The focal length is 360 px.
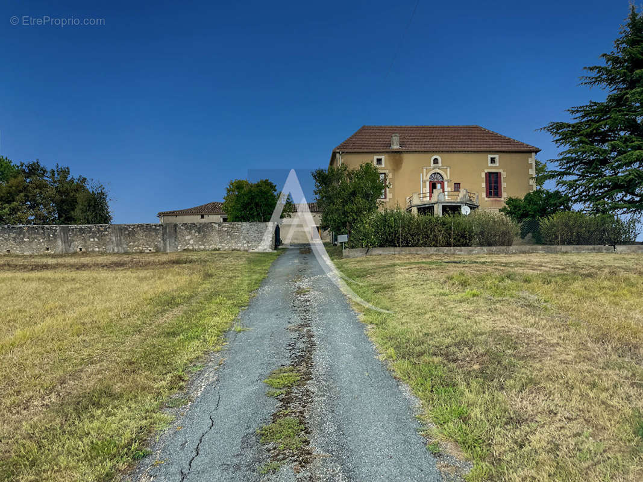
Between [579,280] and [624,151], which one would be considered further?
[624,151]

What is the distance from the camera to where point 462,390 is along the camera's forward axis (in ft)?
13.6

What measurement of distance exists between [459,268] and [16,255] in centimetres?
3278

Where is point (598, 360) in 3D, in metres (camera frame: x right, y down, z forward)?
(3.57, 1.54, 4.69)

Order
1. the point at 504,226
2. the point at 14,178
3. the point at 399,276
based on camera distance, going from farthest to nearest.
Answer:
the point at 14,178
the point at 504,226
the point at 399,276

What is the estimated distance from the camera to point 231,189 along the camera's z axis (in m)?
59.0

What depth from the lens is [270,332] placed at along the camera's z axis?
694 cm

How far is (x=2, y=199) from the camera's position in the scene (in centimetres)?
4244

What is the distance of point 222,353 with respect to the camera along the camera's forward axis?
19.1ft

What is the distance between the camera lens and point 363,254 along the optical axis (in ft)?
67.6

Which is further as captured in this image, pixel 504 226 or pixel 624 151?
pixel 624 151

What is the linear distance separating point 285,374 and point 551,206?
3019cm

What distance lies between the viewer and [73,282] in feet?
45.9

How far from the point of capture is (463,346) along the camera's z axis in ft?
18.1

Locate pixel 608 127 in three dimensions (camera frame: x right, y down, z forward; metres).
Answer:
(20.50, -8.10, 25.95)

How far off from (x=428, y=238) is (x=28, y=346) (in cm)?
1875

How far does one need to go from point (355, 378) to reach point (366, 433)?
131 centimetres

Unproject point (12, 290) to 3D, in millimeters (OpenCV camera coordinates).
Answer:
(-10492, 1670, 12375)

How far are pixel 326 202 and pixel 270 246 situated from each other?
597 cm

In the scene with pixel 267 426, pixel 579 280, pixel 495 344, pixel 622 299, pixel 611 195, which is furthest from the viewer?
pixel 611 195

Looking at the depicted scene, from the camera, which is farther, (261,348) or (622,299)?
(622,299)

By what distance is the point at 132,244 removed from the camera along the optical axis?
2916cm

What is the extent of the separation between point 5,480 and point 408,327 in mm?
5628
